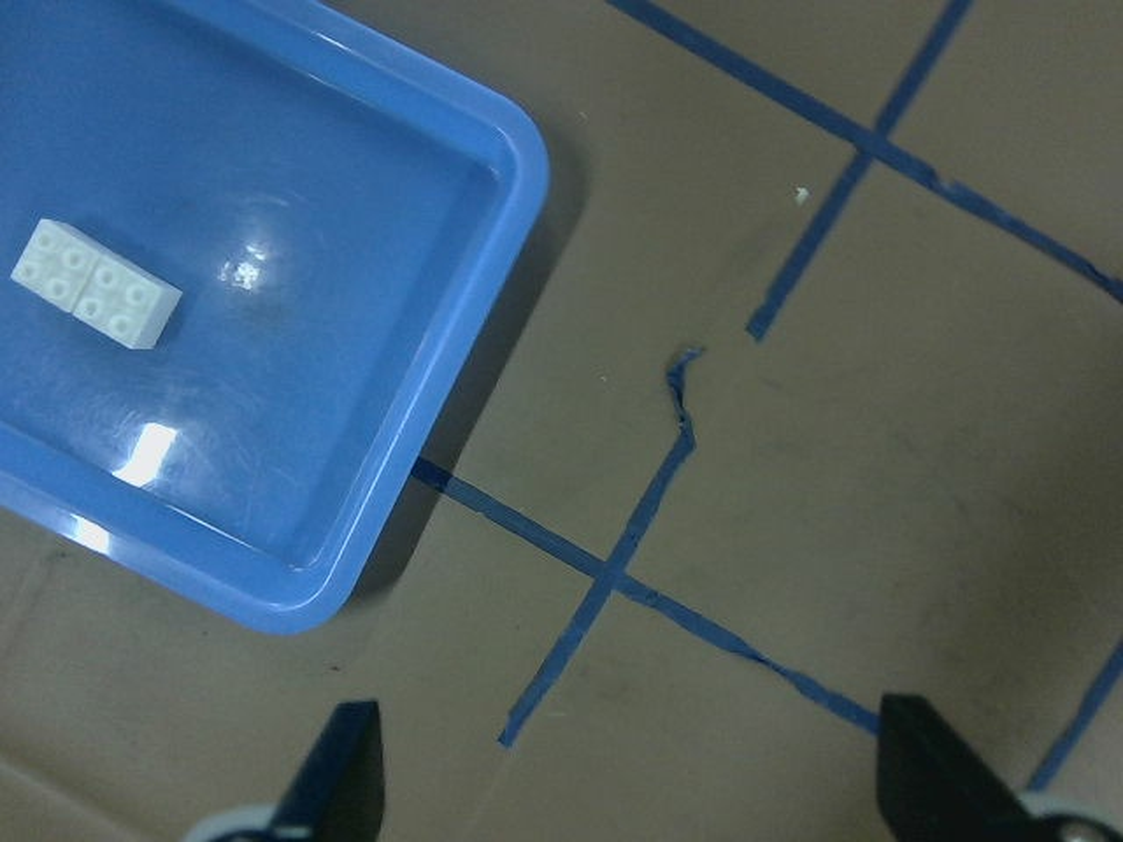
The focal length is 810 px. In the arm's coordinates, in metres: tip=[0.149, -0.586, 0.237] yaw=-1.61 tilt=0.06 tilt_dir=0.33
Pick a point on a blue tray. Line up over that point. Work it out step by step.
Blue tray: pixel (334, 193)
Going straight down, the gripper lands at: (603, 525)
Gap right in the picture ≈ -0.126 m
Gap up in the picture ≈ 0.160 m
Picture right, in the arm's axes = (cos(yaw), sin(yaw)) = (cos(-1.61), sin(-1.61)) = (-0.039, -0.999)
Picture up, in the arm's axes = (-sin(yaw), cos(yaw)) = (0.999, -0.039)
Move = gap right * picture right + gap up * picture up = -0.126 * (-0.039, -0.999) + 0.160 * (0.999, -0.039) = (0.165, 0.120) m
New position = tip + move = (0.149, -0.586) + (0.165, 0.120) = (0.314, -0.466) m
Distance to move = sqrt(0.165^2 + 0.120^2) = 0.204 m
Lined up before the move (within 0.02 m)? 0.204 >= 0.02, so no
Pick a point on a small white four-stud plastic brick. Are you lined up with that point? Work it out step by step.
Small white four-stud plastic brick: pixel (64, 267)
Going straight down, the gripper lands at: (603, 525)
Gap right in the picture ≈ -0.247 m
Gap up in the picture ≈ 0.125 m
Picture right, in the arm's axes = (cos(yaw), sin(yaw)) = (cos(-1.61), sin(-1.61)) = (-0.039, -0.999)
Picture up, in the arm's axes = (-sin(yaw), cos(yaw)) = (0.999, -0.039)
Move = gap right * picture right + gap up * picture up = -0.247 * (-0.039, -0.999) + 0.125 * (0.999, -0.039) = (0.135, 0.242) m
New position = tip + move = (0.149, -0.586) + (0.135, 0.242) = (0.284, -0.344) m
Distance to move = sqrt(0.135^2 + 0.242^2) = 0.277 m
Lined up (within 0.02 m)? 0.277 >= 0.02, so no
